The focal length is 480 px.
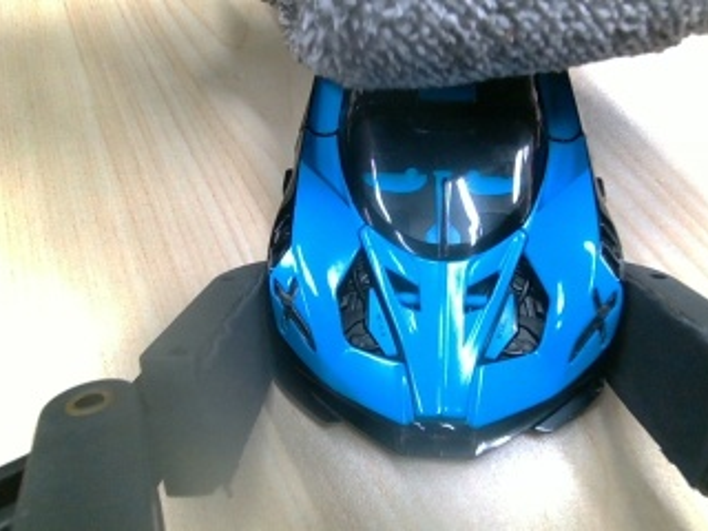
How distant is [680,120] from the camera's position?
13.3 cm

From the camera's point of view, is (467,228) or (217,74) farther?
(217,74)

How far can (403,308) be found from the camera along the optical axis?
7.5 centimetres

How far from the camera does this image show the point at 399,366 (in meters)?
0.07

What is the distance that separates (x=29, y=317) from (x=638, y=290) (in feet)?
0.42

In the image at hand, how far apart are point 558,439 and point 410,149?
0.209 ft

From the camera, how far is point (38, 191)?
136 mm

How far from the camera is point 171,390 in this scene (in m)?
0.06

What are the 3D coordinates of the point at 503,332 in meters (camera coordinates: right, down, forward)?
(0.023, 0.010, 0.073)

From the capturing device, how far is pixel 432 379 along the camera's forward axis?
72mm

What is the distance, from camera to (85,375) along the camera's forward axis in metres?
0.11

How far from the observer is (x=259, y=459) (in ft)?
0.31

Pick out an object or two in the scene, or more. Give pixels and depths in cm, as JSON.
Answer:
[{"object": "grey cloth", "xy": [534, 38], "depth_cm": 6.9}]

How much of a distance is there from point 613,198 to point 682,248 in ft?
0.07

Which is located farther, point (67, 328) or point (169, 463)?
point (67, 328)

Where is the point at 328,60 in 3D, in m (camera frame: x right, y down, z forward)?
(-0.004, -0.031, 0.073)

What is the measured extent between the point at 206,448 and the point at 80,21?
17.1cm
